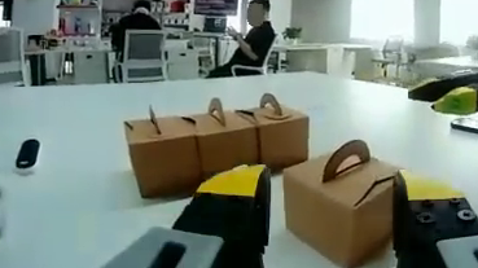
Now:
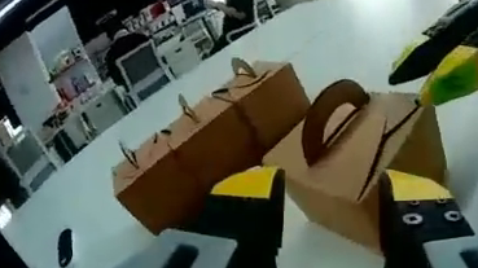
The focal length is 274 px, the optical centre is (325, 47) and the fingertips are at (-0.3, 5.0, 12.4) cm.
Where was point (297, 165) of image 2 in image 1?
[313, 179]
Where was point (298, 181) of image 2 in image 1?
[311, 188]
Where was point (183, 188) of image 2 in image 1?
[190, 165]
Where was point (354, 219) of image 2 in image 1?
[339, 225]
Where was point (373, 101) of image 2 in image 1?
[371, 162]
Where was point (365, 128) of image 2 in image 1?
[363, 175]
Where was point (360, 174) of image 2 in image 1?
[357, 195]
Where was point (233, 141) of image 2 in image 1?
[240, 154]
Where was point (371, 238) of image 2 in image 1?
[343, 256]
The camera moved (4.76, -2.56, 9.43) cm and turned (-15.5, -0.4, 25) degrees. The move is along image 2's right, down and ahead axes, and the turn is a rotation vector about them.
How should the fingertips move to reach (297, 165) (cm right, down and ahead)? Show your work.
Match in image 1: (313, 179)
Lens distortion: too large to triangulate
Estimated depth ~ 16.8 cm
Right of the camera ~ -1.8 cm
Down from the camera ~ 7.7 cm
From the fingertips = (right, down, depth) - fingertips = (-1.8, 7.7, 16.8) - (-0.3, 5.0, 12.4) = (-1.5, 2.7, 4.4) cm
Would closing now pinch that exact spot? no
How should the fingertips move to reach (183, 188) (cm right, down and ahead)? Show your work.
Match in image 1: (190, 165)
Lens distortion: too large to triangulate
Estimated depth ~ 25.6 cm
Right of the camera ~ -16.4 cm
Down from the camera ~ 16.3 cm
From the fingertips = (right, down, depth) - fingertips = (-16.4, 16.3, 25.6) - (-0.3, 5.0, 12.4) = (-16.1, 11.3, 13.2) cm
Would closing now pinch that exact spot? no
